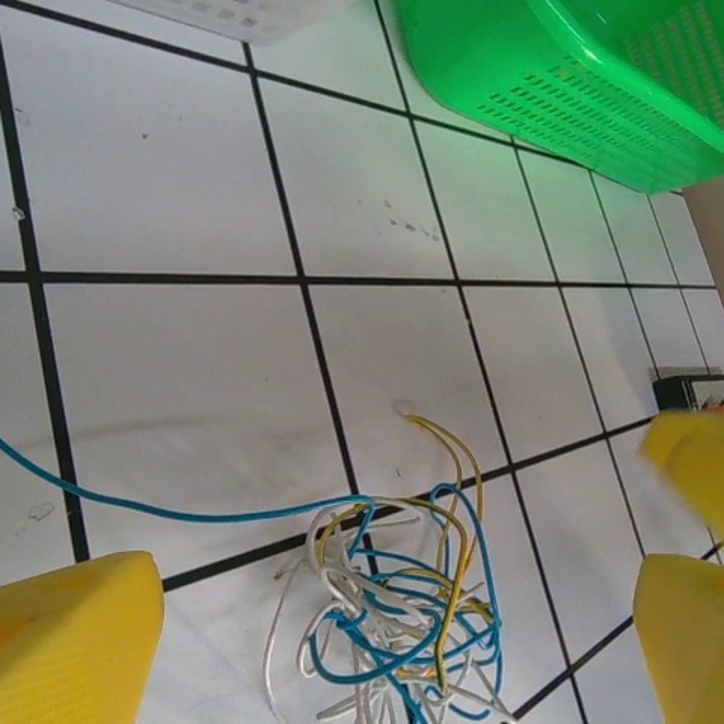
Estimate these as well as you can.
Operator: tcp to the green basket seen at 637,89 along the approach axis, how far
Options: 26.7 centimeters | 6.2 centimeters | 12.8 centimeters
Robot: 26.7 centimeters
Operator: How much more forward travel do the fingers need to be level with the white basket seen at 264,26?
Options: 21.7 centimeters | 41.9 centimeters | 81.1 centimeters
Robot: 21.7 centimeters
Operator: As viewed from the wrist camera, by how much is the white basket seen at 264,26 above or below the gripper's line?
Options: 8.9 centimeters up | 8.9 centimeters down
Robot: 8.9 centimeters up
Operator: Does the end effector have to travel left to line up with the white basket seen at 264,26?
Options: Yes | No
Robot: Yes
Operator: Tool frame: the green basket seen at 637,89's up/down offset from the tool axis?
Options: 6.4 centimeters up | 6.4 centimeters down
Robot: 6.4 centimeters up
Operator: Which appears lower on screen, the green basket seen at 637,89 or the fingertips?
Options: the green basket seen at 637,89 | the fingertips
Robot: the fingertips
